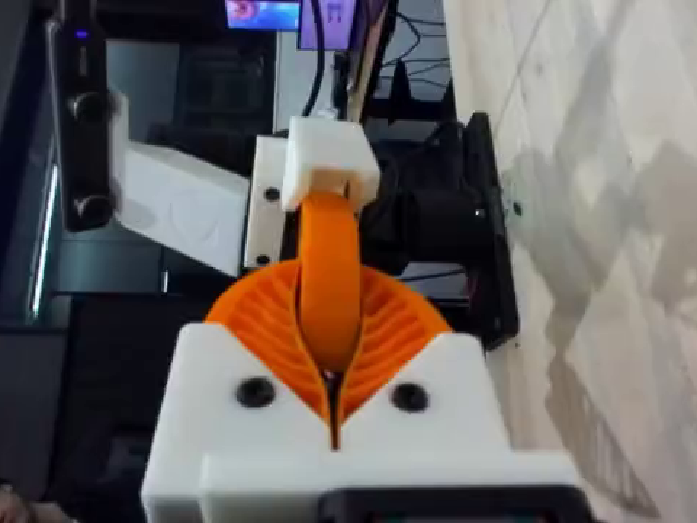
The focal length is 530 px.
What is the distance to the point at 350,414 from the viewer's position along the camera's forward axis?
0.142 m

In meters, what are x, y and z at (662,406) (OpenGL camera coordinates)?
(0.149, -0.069, -0.259)

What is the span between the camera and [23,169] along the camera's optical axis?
1.940m

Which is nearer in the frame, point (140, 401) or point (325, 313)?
point (325, 313)

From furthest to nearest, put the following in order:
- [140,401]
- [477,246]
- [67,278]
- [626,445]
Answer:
[67,278] → [140,401] → [477,246] → [626,445]

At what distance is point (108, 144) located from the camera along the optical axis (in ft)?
0.971

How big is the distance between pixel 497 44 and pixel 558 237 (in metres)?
0.200

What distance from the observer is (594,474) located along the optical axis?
31.4 cm

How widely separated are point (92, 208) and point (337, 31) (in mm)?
1189

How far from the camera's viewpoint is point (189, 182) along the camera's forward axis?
0.971 ft

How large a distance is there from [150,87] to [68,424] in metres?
1.919

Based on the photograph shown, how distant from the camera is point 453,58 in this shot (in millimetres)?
573

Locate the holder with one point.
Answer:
(325,157)

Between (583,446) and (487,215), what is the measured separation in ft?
0.615

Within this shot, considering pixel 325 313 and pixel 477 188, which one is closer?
pixel 325 313

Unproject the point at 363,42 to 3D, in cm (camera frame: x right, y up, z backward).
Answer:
(3.5, 51.9, -125.5)

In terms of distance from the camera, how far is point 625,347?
0.286m

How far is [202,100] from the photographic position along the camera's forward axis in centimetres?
251.0
